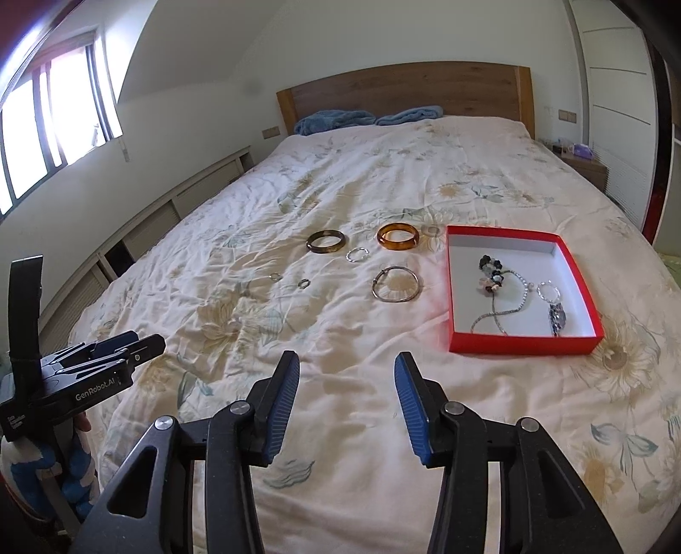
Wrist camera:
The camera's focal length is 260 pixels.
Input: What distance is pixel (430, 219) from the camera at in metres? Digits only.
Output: 0.488
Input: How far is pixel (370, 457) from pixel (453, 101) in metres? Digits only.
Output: 1.912
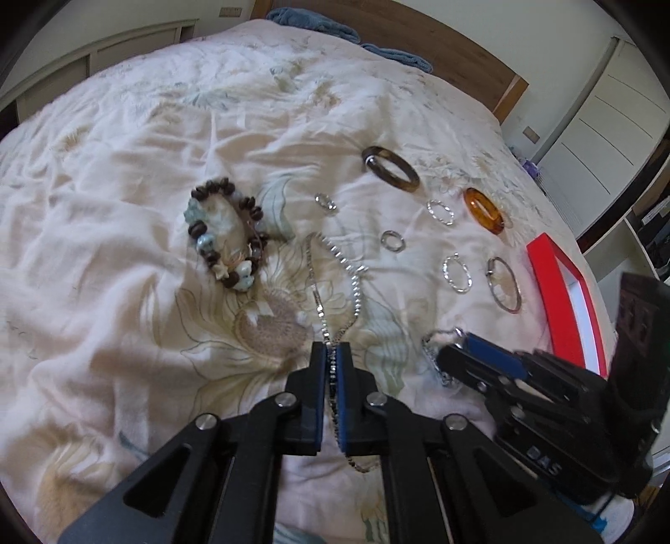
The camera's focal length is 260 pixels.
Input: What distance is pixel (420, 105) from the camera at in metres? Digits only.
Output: 0.582
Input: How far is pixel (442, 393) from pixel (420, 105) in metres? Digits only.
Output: 0.748
